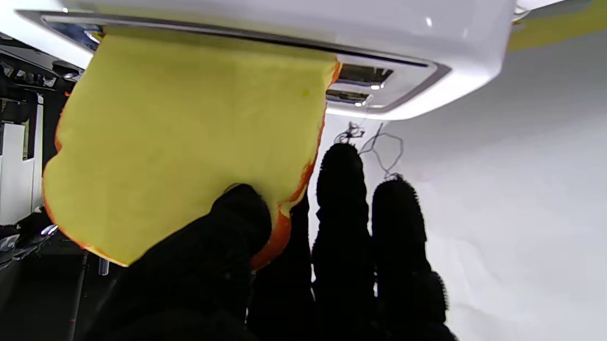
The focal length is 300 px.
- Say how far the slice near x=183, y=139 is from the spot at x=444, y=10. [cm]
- Around 9.7 cm.
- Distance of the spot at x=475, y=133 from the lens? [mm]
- It's roughly 567 mm from the lens.
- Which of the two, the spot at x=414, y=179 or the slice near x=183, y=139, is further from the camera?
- Probably the spot at x=414, y=179.
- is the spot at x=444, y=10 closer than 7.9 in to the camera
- yes
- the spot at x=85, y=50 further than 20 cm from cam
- no
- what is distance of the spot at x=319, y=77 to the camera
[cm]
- Estimated at 11.2 cm.
